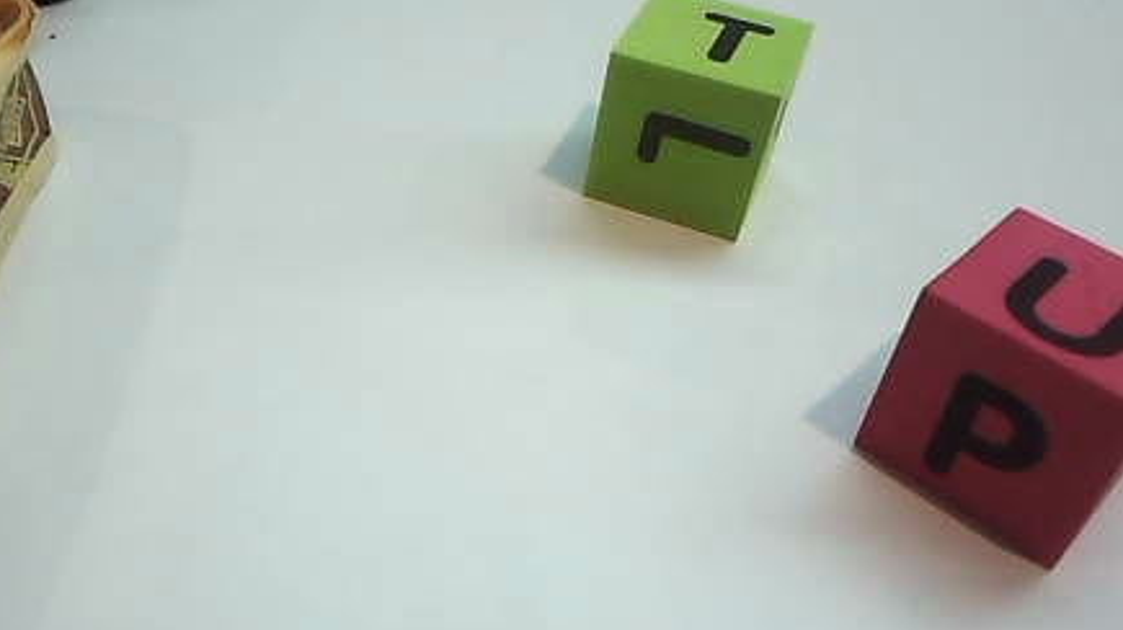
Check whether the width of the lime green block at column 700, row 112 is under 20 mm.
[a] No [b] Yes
[a]

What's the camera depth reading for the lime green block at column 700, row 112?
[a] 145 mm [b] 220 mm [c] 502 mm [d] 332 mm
[d]

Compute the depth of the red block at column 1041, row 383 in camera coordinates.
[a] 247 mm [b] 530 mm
[a]

